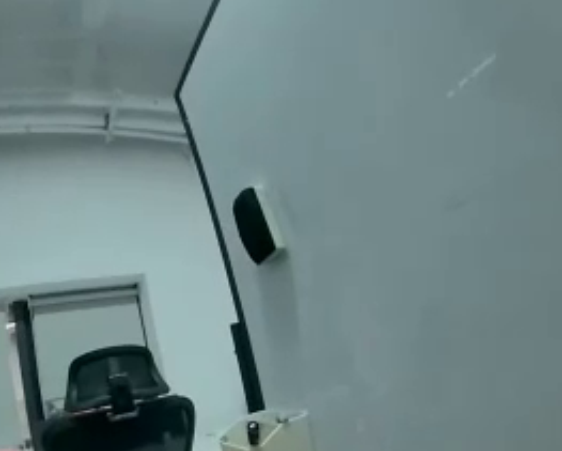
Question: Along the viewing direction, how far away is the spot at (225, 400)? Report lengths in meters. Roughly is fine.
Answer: I'd estimate 1.82 m.

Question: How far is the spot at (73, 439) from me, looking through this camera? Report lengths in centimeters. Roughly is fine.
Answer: Somewhere near 65 cm.

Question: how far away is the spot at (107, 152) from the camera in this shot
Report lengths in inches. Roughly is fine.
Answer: Around 87 in.

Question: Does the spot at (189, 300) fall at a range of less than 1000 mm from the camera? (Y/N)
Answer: N

